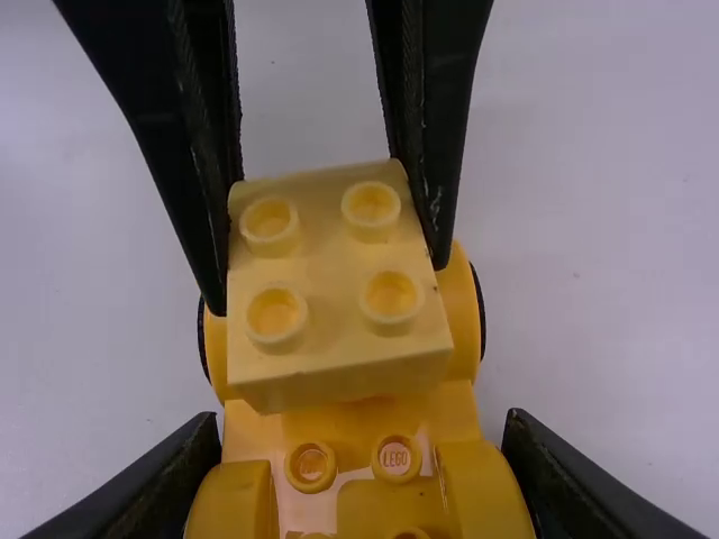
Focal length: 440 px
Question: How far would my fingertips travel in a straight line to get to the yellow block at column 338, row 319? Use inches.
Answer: 1.4 in in a straight line.

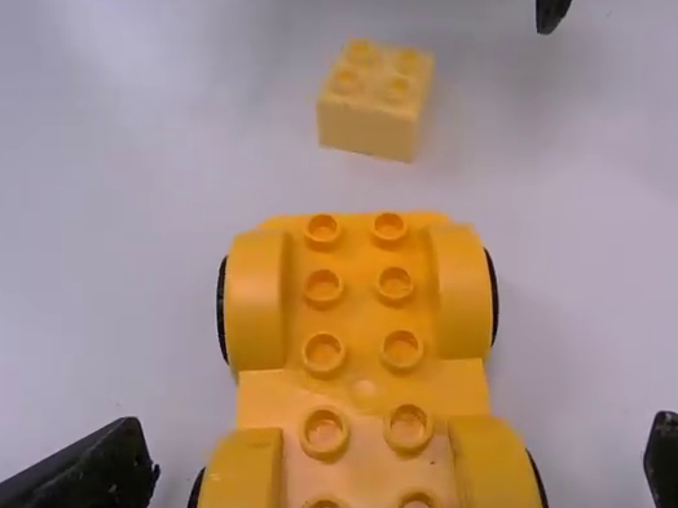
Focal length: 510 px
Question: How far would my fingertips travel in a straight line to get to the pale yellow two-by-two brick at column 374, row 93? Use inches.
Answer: 4.2 in in a straight line.

